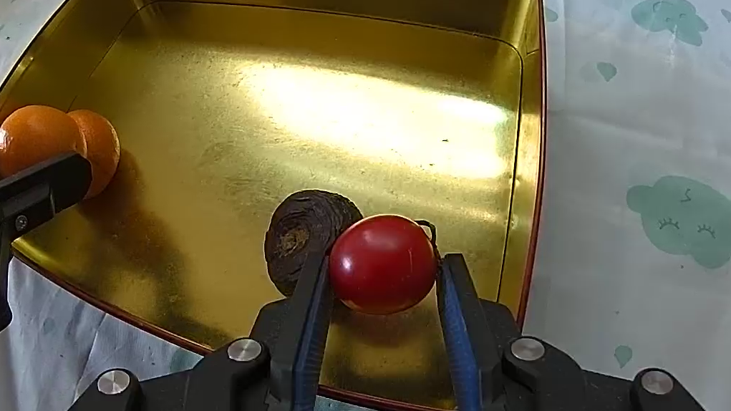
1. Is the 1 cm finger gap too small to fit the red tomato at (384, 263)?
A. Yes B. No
A
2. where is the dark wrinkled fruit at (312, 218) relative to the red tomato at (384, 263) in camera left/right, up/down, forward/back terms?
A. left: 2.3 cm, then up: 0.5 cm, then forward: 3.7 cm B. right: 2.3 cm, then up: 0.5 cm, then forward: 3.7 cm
A
